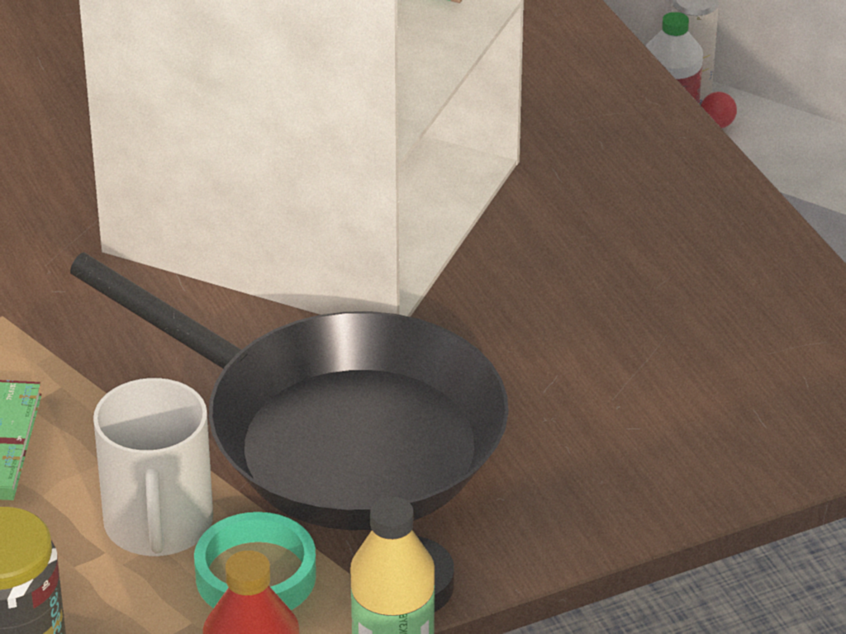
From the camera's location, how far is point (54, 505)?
7.638 ft

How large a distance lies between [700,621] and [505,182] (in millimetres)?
778

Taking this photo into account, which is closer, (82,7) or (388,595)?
(388,595)

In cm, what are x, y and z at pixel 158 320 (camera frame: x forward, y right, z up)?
(242.4, -21.8, -0.3)

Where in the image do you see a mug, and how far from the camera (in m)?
(154, 466), 2.225 m

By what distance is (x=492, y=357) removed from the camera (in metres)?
2.47

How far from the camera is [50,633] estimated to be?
2.11 m

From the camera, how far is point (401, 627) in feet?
6.87

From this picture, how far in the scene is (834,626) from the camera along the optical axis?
3.23 metres

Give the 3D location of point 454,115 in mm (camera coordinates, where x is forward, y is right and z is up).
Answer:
(2671, 29, 183)

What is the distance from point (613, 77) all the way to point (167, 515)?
0.75 metres

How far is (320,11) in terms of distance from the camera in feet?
7.58

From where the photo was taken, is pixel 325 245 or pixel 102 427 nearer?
pixel 102 427

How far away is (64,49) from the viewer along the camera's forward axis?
2818 mm

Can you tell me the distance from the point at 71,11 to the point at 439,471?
756 millimetres

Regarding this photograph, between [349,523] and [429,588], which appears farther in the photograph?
[349,523]

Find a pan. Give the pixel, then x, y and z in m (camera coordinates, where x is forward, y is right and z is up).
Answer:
[339, 406], at (2.414, -0.068, -0.074)

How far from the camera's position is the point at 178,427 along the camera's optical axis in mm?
2305
